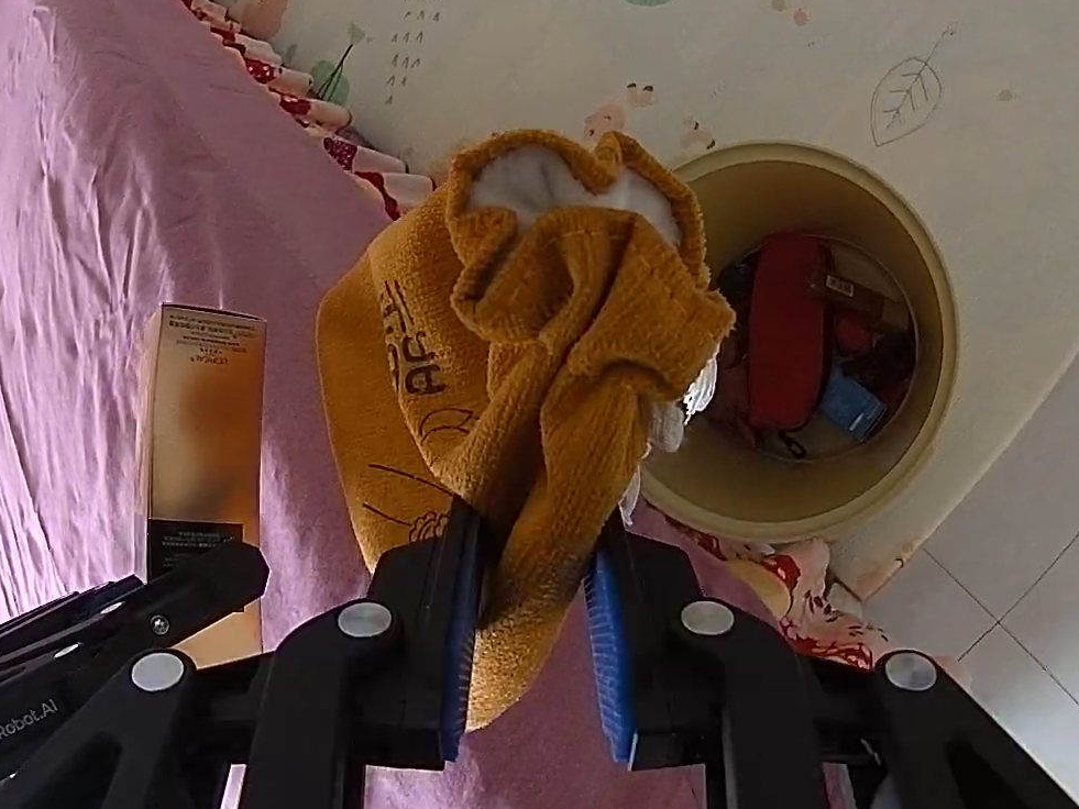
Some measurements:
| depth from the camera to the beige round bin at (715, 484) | 527 mm |
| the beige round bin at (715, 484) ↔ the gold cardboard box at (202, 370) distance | 443 mm |
